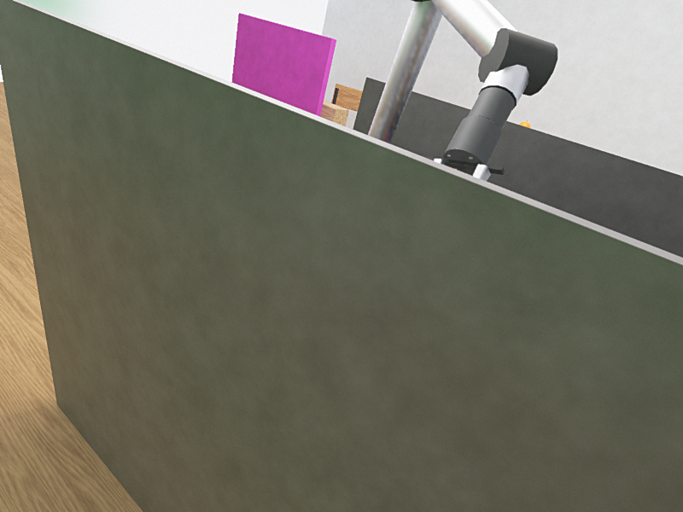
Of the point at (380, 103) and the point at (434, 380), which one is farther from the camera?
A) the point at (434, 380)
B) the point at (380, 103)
B)
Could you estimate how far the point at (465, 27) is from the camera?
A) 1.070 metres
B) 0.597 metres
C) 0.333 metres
B)
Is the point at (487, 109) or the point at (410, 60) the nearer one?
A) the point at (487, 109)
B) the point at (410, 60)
A)
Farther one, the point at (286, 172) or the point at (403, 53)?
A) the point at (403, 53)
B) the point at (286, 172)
A)
